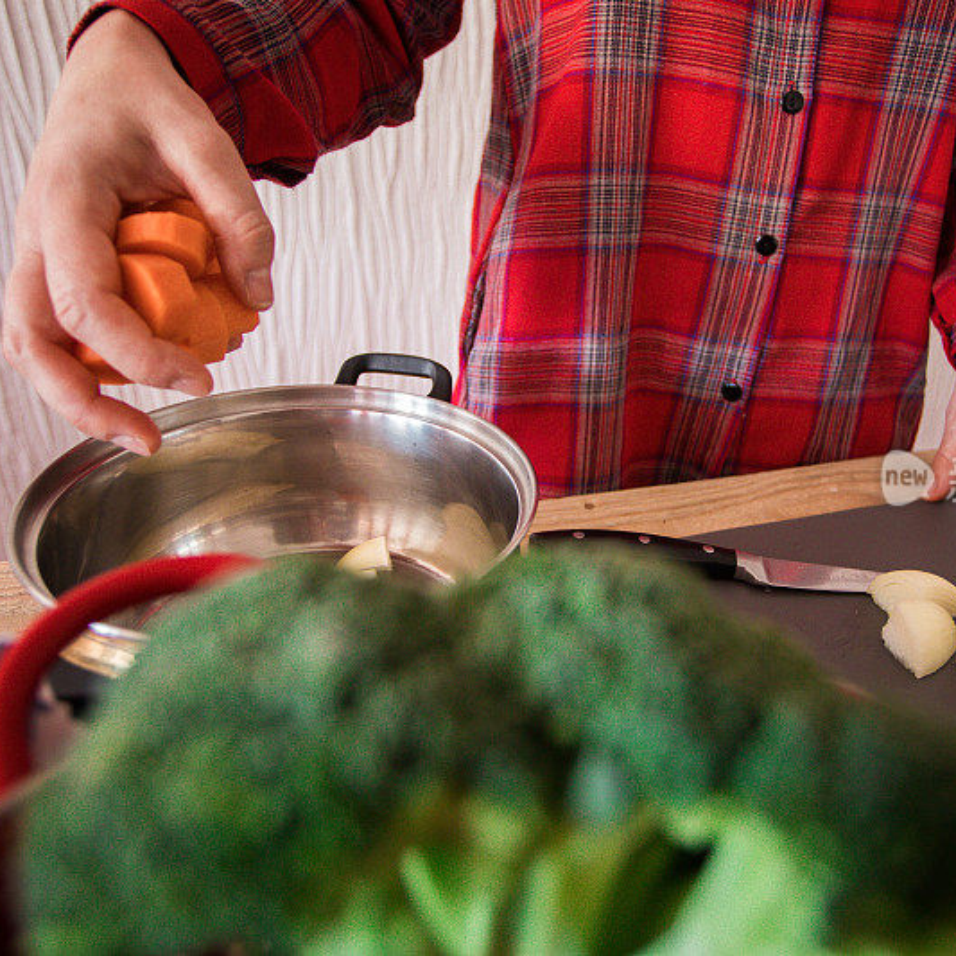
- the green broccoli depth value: 144 mm
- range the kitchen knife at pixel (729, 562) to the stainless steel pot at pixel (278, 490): 213 mm
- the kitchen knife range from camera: 441 mm
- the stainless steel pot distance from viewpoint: 436 mm
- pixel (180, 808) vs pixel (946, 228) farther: pixel (946, 228)
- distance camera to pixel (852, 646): 420 mm
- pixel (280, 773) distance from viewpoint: 140 mm
